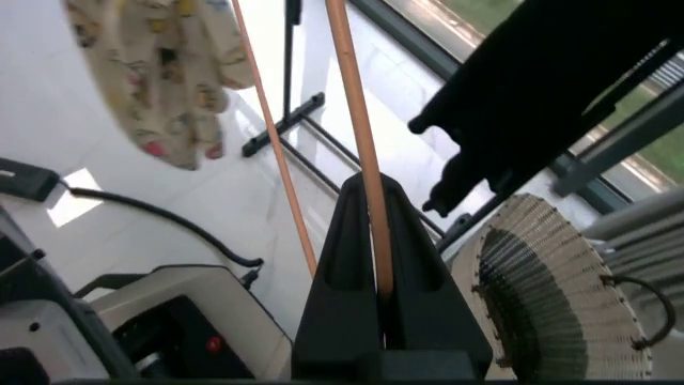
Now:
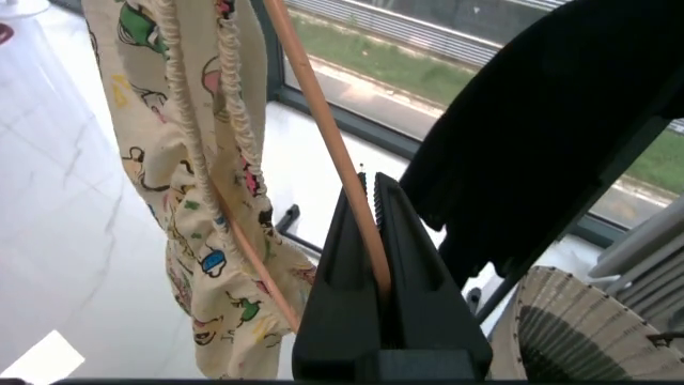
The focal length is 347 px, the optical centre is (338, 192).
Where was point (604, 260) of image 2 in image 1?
[597, 223]
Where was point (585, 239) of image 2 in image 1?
[588, 201]
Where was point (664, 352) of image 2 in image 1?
[609, 291]
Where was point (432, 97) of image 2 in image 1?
[488, 18]
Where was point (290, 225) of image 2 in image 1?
[313, 110]
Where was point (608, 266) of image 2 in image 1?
[598, 229]
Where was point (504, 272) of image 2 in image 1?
[498, 189]
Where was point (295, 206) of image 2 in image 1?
[321, 95]
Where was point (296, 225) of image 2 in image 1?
[319, 112]
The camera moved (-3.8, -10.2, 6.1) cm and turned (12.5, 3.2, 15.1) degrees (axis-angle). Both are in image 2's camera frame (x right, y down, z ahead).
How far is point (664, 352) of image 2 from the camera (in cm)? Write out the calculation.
In image 1: (609, 291)
Lens distortion: too large to triangulate
Estimated depth ≈ 69.9 cm
